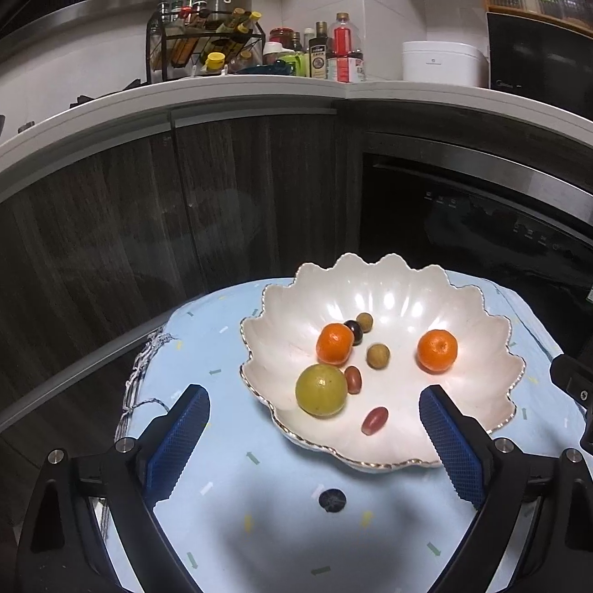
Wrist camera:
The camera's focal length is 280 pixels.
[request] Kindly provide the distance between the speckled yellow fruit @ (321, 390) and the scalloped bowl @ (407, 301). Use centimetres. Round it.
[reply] That's roughly 19 centimetres.
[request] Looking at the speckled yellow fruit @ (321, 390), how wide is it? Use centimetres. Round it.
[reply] About 5 centimetres across.
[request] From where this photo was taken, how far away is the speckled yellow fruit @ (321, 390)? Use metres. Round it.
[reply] It's 0.23 metres away.
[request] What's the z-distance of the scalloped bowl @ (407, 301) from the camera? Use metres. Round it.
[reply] The camera is 0.35 metres from the scalloped bowl @ (407, 301).
